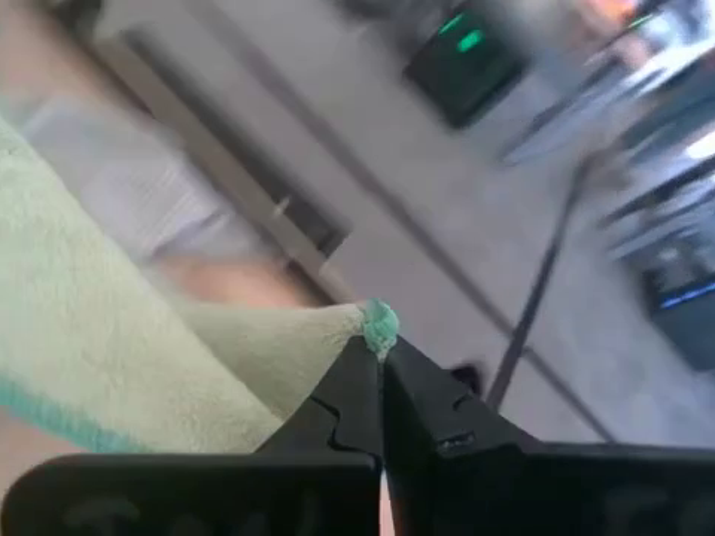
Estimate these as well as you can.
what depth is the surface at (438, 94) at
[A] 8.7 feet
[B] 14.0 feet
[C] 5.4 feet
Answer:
A
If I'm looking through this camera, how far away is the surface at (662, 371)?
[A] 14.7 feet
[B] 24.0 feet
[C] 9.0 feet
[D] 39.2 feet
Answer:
C
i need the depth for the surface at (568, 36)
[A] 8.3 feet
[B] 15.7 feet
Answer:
A
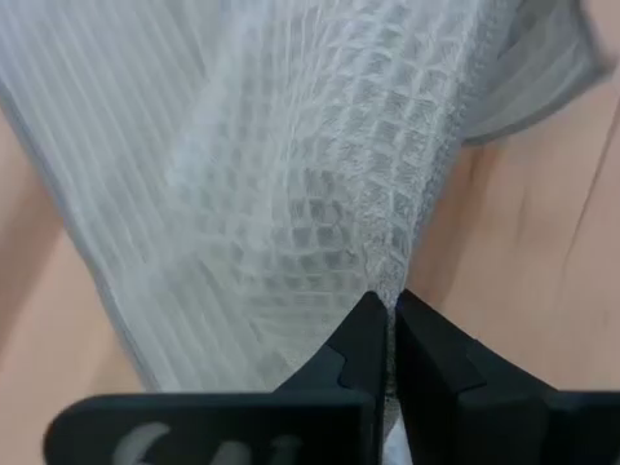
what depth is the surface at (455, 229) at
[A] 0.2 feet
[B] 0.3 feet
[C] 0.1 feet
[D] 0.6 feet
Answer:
D
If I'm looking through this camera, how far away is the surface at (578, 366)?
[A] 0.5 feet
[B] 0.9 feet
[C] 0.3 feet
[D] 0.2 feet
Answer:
A
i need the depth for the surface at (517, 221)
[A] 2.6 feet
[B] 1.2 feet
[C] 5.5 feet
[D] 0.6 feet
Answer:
D
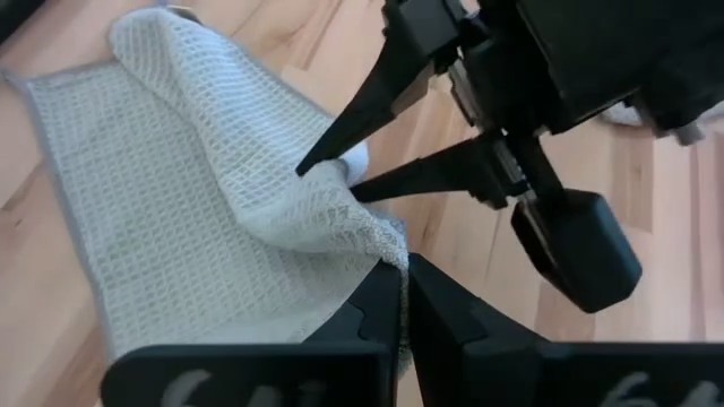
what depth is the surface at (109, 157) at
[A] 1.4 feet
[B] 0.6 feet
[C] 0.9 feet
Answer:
C
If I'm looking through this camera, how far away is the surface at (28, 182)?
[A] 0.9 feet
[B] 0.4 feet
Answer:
A
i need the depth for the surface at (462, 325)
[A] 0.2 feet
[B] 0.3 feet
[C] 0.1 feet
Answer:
A
